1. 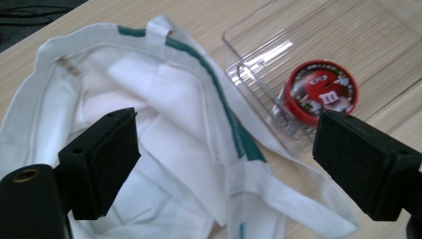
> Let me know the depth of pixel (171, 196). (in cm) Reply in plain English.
The image puts pixel (171, 196) at a depth of 25.5 cm.
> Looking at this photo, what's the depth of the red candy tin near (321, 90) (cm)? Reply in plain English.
The image puts the red candy tin near (321, 90) at a depth of 20.0 cm.
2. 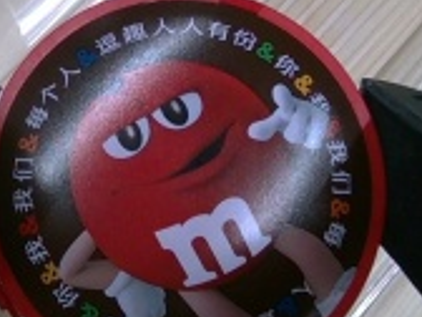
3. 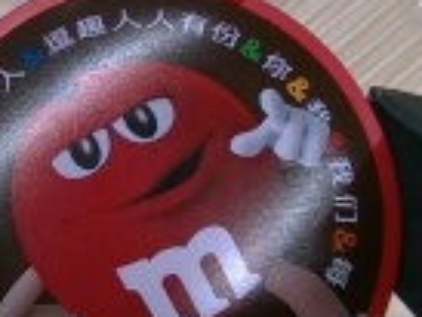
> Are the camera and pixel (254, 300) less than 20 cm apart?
yes
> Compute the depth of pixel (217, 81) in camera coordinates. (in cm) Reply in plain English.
Relative to the camera, pixel (217, 81) sits at a depth of 8.9 cm.
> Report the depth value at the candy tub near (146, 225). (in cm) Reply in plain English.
The camera is separated from the candy tub near (146, 225) by 8.5 cm.
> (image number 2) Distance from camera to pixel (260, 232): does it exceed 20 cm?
no
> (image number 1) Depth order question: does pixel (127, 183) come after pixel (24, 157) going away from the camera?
yes
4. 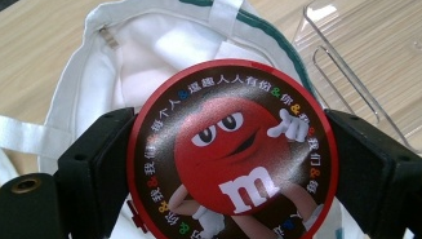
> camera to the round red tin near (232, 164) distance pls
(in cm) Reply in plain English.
The range from the camera to the round red tin near (232, 164) is 8.4 cm.
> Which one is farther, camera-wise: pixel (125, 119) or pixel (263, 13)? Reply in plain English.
Of pixel (125, 119) and pixel (263, 13), the camera is farther from pixel (263, 13).
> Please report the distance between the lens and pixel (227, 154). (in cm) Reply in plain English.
From the viewpoint of this photo, pixel (227, 154) is 8.5 cm away.
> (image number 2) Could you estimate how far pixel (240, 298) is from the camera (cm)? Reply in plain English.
Pixel (240, 298) sits 8.6 cm from the camera.
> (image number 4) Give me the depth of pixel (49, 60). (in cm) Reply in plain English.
From the lens, pixel (49, 60) is about 34.4 cm away.
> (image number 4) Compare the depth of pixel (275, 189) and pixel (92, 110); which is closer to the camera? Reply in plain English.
Of pixel (275, 189) and pixel (92, 110), the lower depth value goes to pixel (275, 189).
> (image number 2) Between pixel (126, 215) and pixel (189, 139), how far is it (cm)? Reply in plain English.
The distance separating pixel (189, 139) and pixel (126, 215) is roughly 1.5 cm.
